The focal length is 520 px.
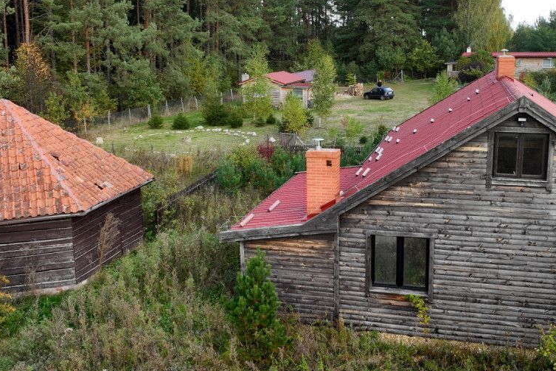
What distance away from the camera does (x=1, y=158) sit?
1429cm

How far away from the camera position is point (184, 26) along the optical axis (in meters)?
46.0

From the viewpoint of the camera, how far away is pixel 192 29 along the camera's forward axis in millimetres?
48497

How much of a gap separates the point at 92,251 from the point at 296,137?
15891 mm

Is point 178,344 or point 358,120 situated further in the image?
point 358,120

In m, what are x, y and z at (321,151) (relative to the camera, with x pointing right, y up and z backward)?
(0.99, 0.76, -11.44)

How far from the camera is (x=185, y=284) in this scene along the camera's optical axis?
1347cm

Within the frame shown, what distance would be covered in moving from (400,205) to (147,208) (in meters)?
10.7

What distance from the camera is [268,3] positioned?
62.8m

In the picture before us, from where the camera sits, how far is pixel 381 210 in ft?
35.7

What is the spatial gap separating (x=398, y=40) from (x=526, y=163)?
53.2m

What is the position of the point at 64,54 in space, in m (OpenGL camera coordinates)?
(-15.87, 9.82, -39.26)

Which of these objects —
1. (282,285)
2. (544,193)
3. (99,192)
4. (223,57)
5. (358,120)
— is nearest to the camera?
(544,193)

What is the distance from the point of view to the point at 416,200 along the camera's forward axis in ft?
34.9

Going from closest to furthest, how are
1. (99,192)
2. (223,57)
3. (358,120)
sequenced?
(99,192)
(358,120)
(223,57)

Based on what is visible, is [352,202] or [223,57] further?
[223,57]

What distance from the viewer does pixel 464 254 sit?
10628 millimetres

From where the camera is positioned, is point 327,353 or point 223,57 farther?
point 223,57

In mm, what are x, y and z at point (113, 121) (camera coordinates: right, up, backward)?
(-12789, 5024, -40905)

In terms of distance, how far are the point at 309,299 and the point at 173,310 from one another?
3142 millimetres

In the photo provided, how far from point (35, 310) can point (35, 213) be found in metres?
2.32

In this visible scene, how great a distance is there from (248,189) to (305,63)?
1653 inches

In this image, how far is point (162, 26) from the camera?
153 feet
